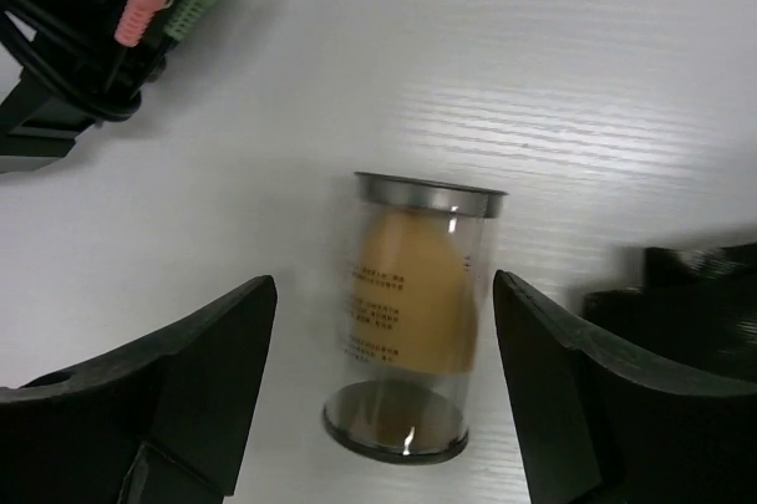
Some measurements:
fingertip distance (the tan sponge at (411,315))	0.6 inches
